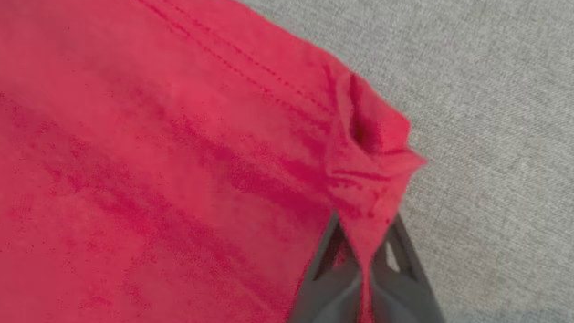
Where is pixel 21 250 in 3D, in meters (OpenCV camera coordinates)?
(-0.080, 0.027, 0.146)

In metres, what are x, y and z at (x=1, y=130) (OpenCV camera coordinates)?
(-0.087, -0.009, 0.149)

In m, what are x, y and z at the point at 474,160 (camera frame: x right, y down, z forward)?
(0.066, 0.000, 0.151)

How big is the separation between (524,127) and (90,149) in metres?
0.15

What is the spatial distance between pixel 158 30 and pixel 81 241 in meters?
0.07

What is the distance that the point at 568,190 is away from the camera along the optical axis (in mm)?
149

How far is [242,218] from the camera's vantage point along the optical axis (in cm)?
14.4

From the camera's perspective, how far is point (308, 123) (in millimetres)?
141

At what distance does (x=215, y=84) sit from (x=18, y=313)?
9.2 cm

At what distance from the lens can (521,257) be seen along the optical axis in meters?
0.15

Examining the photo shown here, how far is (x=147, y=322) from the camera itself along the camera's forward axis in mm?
144

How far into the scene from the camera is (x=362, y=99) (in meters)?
0.14

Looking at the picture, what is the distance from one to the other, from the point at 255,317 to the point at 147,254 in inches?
1.53

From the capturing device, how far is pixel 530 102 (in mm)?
154

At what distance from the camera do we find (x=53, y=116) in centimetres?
14.9

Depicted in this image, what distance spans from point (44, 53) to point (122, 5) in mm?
28

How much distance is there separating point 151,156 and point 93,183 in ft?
0.06

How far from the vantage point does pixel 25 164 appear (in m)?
0.15
